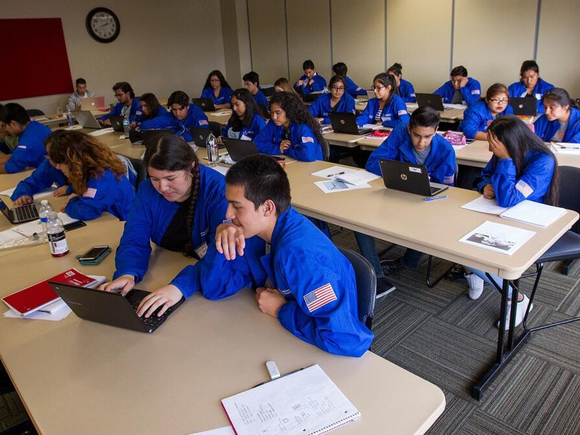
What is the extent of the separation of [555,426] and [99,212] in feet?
8.32

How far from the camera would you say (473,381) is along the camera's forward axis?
2.18 metres

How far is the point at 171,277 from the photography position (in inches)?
73.0

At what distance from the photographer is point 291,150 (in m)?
3.70

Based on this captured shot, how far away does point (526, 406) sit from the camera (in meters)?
2.03

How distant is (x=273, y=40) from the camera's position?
9841 mm

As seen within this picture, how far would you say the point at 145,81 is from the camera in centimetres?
979

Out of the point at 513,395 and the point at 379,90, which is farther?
the point at 379,90

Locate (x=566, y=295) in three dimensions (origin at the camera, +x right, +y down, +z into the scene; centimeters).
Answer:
(176, 50, 282)

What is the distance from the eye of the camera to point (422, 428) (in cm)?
104

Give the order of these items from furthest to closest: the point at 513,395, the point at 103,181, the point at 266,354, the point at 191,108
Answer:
the point at 191,108, the point at 103,181, the point at 513,395, the point at 266,354

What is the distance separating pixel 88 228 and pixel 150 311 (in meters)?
1.13

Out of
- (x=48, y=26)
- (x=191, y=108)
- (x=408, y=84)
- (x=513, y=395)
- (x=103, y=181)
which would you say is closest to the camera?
(x=513, y=395)

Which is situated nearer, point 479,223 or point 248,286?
point 248,286

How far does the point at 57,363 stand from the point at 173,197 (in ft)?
2.76

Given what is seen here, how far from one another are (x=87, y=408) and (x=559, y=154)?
3.42 m

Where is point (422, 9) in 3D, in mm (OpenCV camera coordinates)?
(2094, -3277, 7014)

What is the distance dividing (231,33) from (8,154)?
7.26 m

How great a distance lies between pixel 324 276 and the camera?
4.24 ft

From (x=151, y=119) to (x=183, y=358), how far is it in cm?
448

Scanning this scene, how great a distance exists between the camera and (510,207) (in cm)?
228

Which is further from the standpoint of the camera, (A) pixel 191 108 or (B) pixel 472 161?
(A) pixel 191 108

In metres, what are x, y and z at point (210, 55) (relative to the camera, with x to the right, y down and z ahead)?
(-1.91, -3.91, 10.78)
